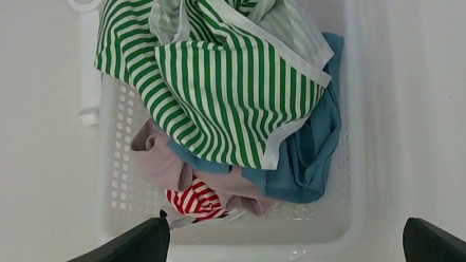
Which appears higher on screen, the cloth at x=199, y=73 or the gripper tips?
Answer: The cloth at x=199, y=73.
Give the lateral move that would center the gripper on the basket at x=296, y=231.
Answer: Right: 0.4 in.
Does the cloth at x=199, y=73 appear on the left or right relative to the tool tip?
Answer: Left.
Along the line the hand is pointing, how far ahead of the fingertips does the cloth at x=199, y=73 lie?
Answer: ~8.4 in.
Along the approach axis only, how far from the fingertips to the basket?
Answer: ~7.0 in.
